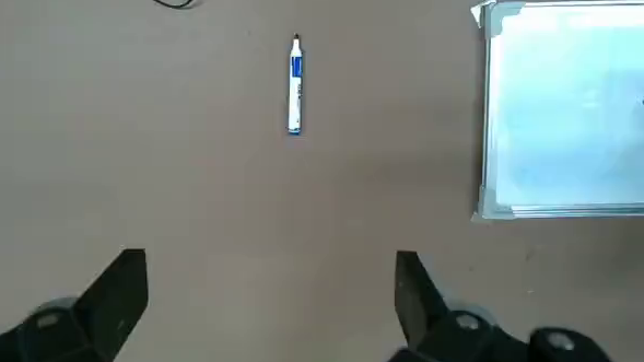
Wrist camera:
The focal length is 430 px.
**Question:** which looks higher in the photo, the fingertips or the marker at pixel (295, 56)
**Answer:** the marker at pixel (295, 56)

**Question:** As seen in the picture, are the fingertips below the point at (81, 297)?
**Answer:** nope

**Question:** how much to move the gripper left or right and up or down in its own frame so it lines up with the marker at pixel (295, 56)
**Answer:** 0.1 centimetres right, then 8.3 centimetres up

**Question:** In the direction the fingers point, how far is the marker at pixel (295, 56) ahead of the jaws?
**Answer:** 43.5 centimetres

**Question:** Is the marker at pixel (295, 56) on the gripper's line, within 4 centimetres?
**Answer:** nope

